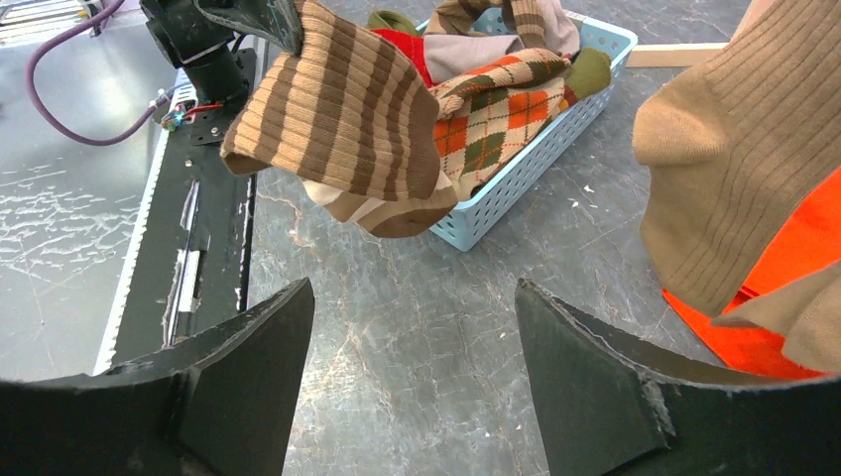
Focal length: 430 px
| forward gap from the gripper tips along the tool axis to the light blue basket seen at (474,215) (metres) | 0.16 |
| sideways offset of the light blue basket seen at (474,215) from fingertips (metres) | right by 0.05 |
